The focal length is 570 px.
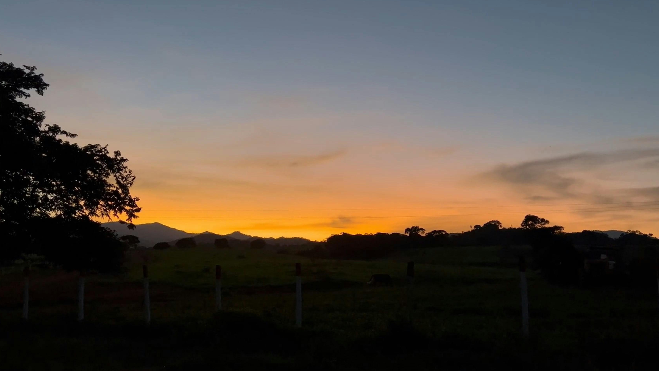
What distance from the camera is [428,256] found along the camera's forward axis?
243ft

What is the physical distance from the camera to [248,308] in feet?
55.7

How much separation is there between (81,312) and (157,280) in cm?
2501

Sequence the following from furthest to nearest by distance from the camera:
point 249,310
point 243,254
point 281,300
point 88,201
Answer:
1. point 243,254
2. point 281,300
3. point 88,201
4. point 249,310

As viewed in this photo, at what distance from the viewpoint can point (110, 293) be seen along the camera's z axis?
3165 centimetres

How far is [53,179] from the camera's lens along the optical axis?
673 inches

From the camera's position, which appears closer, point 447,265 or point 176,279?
point 176,279

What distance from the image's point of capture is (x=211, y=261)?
5882 cm

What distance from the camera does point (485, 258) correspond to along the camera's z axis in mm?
67674

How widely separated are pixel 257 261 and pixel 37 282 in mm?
21417

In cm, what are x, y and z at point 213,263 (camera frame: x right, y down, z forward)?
(-1156, 774, 5640)

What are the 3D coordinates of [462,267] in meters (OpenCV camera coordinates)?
(12.73, 7.77, 54.61)

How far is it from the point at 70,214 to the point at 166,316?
5380 millimetres

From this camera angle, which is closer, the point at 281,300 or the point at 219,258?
the point at 281,300

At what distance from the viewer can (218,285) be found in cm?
1306

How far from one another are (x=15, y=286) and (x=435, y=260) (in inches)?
1874

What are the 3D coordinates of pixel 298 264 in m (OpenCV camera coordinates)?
(-0.60, 1.53, 11.08)

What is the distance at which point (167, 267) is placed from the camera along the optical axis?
5113cm

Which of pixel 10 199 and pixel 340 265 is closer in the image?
pixel 10 199

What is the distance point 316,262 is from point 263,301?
127 ft

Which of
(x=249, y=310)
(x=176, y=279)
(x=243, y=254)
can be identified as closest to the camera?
(x=249, y=310)

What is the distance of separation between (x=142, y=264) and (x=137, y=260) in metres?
8.54

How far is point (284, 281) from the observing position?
3837 centimetres
